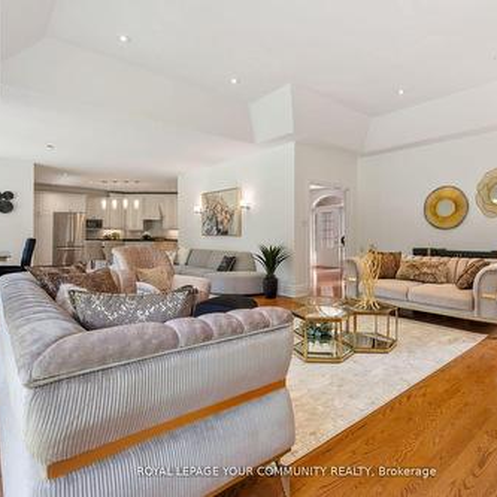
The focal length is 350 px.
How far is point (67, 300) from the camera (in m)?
1.810
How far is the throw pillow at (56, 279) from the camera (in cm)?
232.6
